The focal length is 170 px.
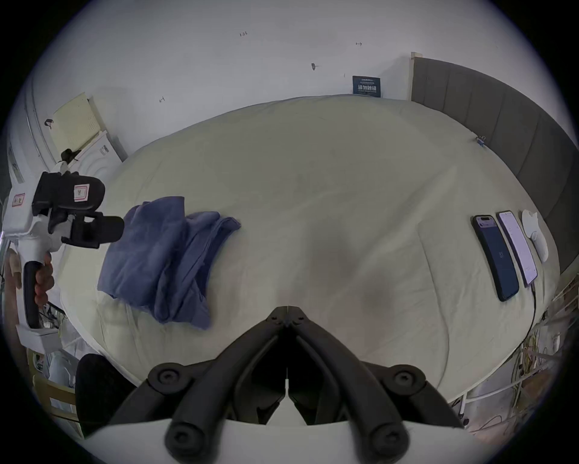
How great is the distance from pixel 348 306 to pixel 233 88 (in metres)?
1.14

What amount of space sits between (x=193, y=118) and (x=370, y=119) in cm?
105.7

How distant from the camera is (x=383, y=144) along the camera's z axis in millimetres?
310

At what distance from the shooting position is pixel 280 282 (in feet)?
0.59

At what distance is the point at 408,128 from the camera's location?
35.2cm

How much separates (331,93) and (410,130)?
0.67m

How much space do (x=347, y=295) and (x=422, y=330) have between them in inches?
3.71

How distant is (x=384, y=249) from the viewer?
0.18 m

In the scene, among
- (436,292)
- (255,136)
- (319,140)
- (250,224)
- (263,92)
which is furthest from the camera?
(263,92)

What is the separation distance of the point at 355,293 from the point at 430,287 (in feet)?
0.30

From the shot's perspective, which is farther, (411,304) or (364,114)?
(364,114)

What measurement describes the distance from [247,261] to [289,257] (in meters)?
0.05

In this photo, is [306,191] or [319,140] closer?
[306,191]

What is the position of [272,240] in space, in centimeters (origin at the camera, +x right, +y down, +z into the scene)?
(-2.2, 1.0, 21.1)

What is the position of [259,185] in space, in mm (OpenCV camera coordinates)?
(-51, -79, 278)

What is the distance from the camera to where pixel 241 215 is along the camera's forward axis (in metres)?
0.24

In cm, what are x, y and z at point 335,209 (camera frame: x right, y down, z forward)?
(6.2, -3.1, 22.5)

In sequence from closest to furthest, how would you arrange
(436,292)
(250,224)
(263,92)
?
(436,292) < (250,224) < (263,92)

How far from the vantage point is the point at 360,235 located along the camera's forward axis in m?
0.20

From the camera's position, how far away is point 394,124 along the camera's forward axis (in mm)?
378

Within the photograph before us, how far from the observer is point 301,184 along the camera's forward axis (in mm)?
264

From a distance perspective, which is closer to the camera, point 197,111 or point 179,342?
point 179,342

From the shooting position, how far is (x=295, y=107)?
1.900 ft
